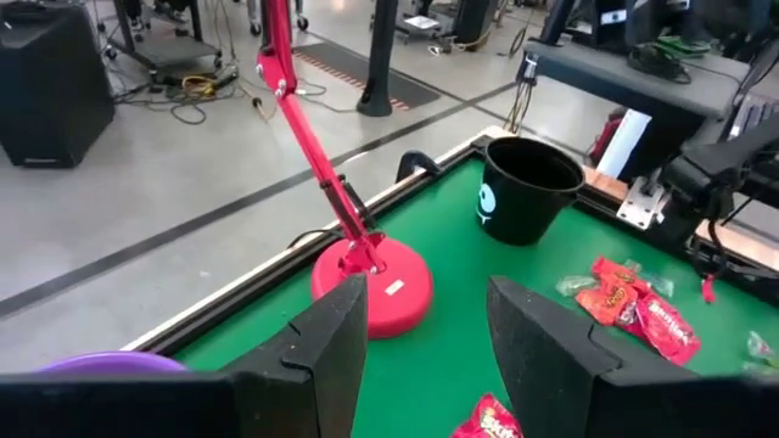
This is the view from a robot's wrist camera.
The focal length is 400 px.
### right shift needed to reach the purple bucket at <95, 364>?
no

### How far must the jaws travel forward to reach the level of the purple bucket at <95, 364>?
Counting only the direction the gripper points, the purple bucket at <95, 364> is ahead of the jaw tips by 0.104 metres.

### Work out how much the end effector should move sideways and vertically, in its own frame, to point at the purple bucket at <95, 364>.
To line the gripper up with the purple bucket at <95, 364> in its own frame, it should move 0.199 metres to the left and 0.113 metres down.

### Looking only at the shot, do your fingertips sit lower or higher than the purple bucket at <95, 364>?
In the shot, the fingertips appear higher than the purple bucket at <95, 364>.

